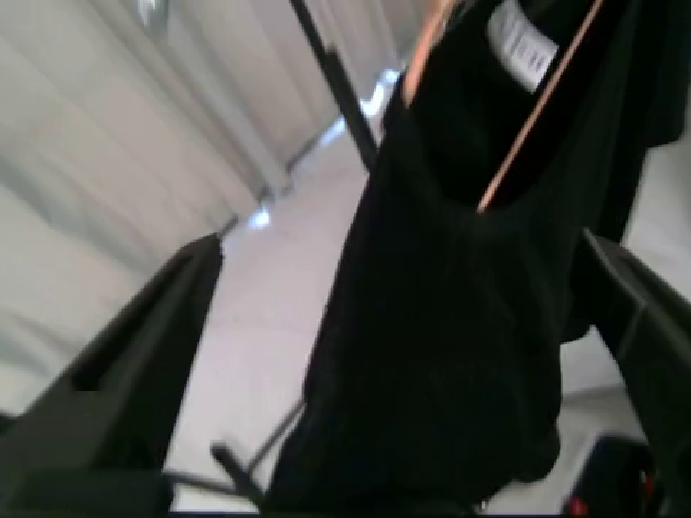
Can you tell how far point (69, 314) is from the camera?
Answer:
1461 mm
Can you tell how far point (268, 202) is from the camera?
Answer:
1716 mm
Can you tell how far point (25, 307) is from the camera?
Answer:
1360 mm
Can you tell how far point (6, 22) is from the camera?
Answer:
1050 mm
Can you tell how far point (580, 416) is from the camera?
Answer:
754 mm
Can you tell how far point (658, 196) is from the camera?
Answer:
1189 mm
